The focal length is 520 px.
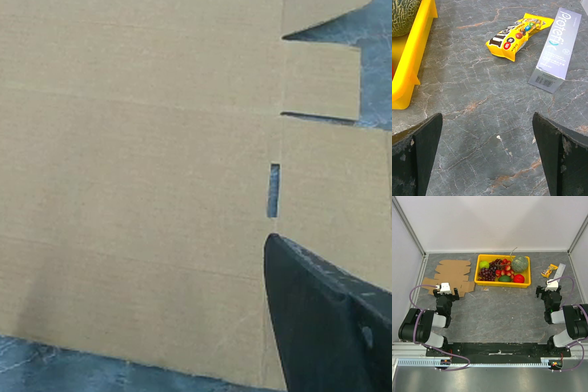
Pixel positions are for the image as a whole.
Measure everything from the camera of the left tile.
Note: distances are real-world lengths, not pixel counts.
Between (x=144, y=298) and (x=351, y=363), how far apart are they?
12.8cm

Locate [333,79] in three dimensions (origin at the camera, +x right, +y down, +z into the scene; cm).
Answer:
(7.0, -6.1, 28.3)

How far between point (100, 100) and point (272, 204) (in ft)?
0.341

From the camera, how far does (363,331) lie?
3.80 inches

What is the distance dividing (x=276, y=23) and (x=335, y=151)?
92 mm

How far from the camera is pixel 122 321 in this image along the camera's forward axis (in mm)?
213

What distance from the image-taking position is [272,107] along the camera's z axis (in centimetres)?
27.5

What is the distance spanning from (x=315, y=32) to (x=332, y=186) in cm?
10.3

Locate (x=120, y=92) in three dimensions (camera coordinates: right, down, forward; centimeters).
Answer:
(-4.0, -5.5, 27.5)

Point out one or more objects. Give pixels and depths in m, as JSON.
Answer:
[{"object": "sheet", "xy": [111, 119], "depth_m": 0.266}]

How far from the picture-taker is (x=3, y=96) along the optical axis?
0.887 ft

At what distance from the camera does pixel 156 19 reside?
1.007 ft

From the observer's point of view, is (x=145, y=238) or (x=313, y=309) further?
(x=145, y=238)

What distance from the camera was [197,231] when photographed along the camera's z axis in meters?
0.235

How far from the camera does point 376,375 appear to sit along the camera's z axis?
9.2 cm

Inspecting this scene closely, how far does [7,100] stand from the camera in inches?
10.59

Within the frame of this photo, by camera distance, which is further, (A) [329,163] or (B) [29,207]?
(A) [329,163]

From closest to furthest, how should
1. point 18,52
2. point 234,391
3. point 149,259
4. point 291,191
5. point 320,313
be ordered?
point 320,313 → point 234,391 → point 149,259 → point 291,191 → point 18,52
